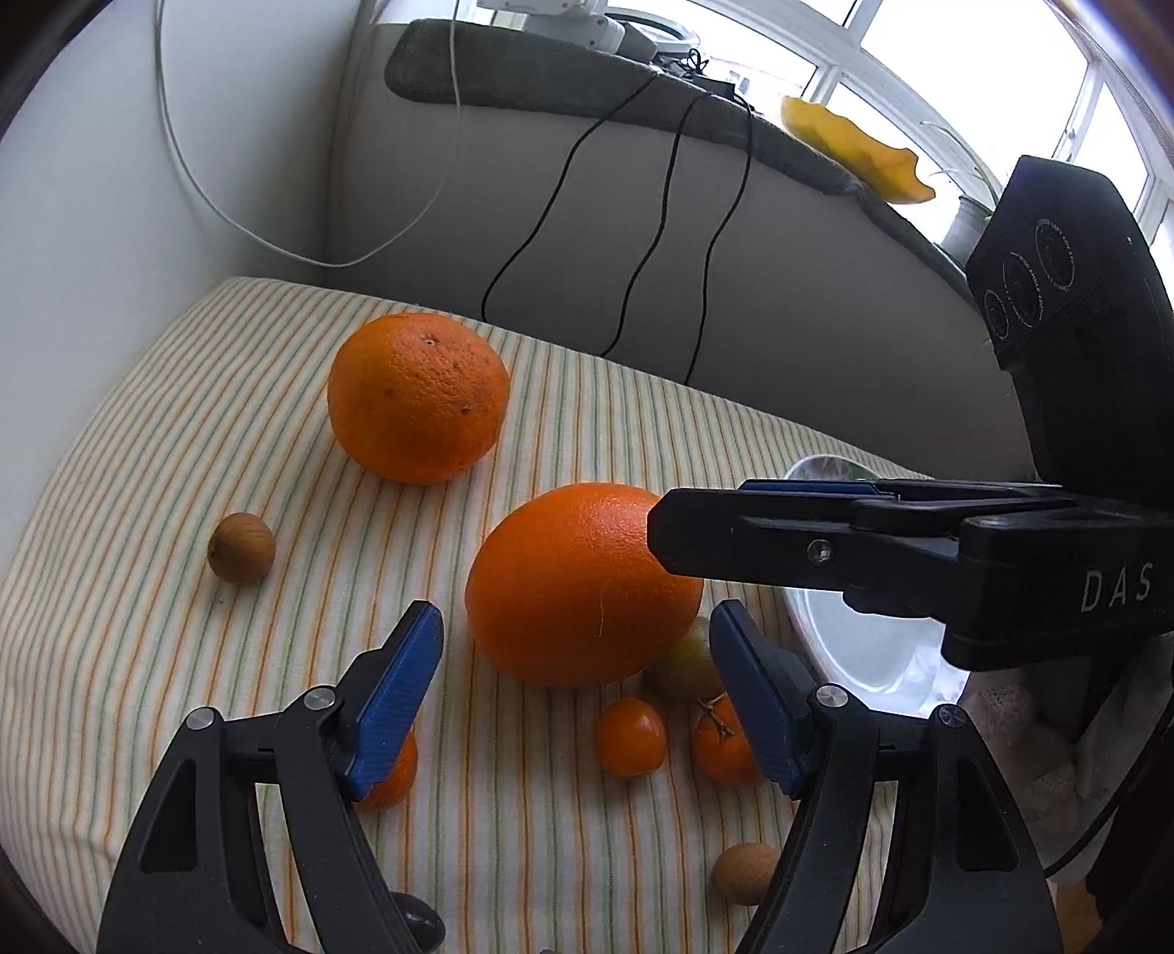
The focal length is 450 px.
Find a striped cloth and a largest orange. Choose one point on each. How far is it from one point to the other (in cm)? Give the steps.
Striped cloth: at (511, 773), depth ~ 12.5 cm
Largest orange: at (569, 597), depth ~ 11.6 cm
Gap across the image ~ 6.7 cm
Depth gap = 12.5 - 11.6 = 0.9 cm
Distance = sqrt(gap across the image**2 + depth gap**2) = sqrt(6.7**2 + 0.9**2) = 6.8 cm
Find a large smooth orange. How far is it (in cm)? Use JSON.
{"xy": [417, 392], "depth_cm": 14.6}
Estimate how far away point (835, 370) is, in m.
0.457
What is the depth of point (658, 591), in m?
0.120
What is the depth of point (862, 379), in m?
0.463
